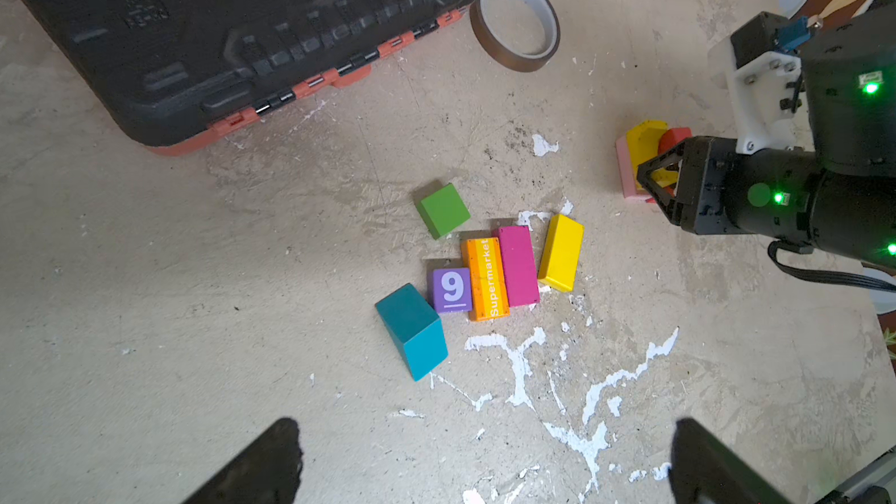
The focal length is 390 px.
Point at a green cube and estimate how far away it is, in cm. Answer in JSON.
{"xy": [443, 210], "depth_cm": 29.2}
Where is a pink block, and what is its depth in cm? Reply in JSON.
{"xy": [625, 172], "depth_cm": 39.2}
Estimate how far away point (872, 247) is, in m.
0.205
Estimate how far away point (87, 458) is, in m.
0.195
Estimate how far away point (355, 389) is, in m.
0.253
